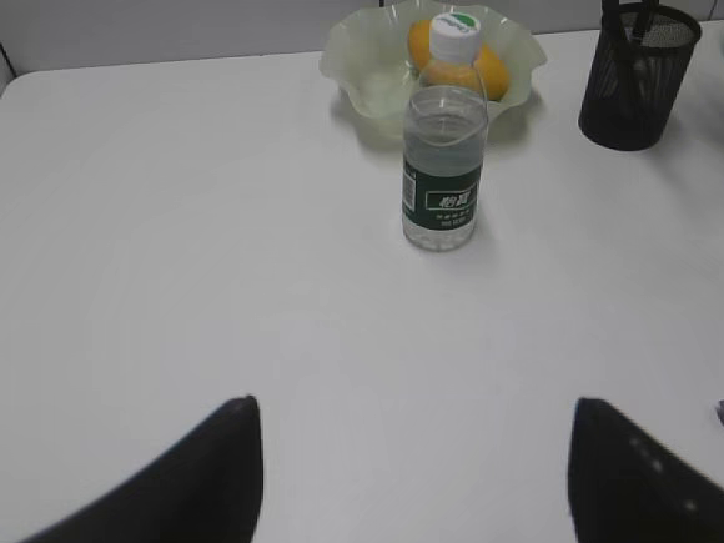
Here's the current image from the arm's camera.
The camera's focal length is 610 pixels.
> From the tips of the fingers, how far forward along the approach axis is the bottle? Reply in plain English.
31.3 centimeters forward.
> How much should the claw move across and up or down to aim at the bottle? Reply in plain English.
Adjust 2.5 centimeters to the right and 2.2 centimeters up.
